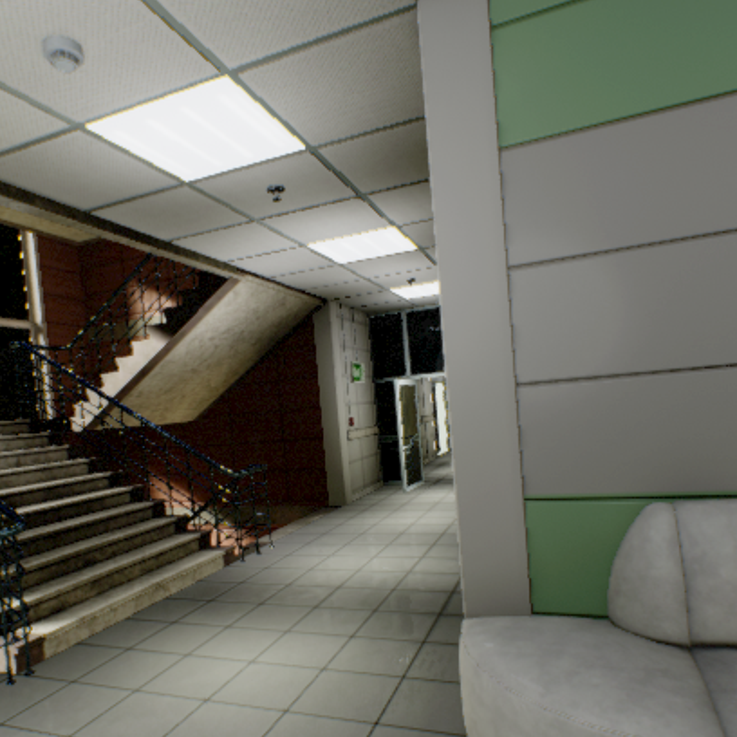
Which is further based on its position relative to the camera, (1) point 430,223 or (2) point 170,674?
(1) point 430,223

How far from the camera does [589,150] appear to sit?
2.50m

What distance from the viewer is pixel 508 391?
2.53 m

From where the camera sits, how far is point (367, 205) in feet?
17.0

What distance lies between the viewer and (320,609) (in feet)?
14.3

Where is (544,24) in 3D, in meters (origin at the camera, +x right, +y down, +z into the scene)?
(0.70, -1.38, 2.58)

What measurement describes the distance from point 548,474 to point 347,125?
2.47m

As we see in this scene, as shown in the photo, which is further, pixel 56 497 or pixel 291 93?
pixel 56 497

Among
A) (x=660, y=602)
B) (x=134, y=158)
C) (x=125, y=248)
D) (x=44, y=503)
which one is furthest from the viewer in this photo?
(x=125, y=248)

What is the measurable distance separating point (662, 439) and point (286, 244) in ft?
14.8

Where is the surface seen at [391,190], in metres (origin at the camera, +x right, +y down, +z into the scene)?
(0.16, -1.41, 4.91)

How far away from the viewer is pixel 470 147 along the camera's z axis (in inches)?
103

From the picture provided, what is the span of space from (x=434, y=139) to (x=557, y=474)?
1542 mm

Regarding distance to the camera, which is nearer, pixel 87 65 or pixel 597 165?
pixel 597 165

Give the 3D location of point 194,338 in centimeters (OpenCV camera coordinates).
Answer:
(-228, -36, 748)

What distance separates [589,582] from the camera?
241 cm

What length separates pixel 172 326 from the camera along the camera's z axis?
23.3 feet

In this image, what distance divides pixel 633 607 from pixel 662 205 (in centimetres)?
155

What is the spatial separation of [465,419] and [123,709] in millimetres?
2464

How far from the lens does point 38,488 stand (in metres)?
5.42

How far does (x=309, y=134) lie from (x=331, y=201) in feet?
3.97

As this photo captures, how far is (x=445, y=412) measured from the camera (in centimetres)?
1718

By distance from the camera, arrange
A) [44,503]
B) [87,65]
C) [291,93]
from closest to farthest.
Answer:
[87,65]
[291,93]
[44,503]
